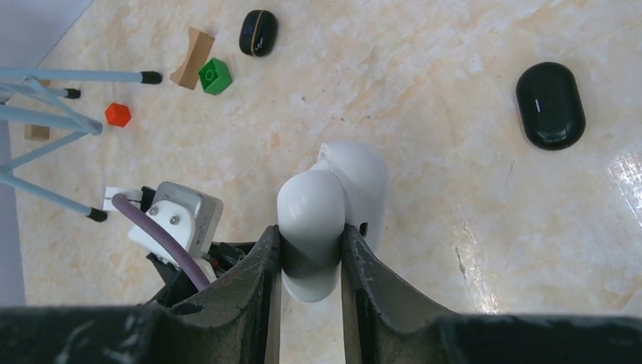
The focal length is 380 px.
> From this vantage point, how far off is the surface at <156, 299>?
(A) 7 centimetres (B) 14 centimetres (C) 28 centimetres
C
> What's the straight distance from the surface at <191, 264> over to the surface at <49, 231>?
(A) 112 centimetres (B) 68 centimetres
B
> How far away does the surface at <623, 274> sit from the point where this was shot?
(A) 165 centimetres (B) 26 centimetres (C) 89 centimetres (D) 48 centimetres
B
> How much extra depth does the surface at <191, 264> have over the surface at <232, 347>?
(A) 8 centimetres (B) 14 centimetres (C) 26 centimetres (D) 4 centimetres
B
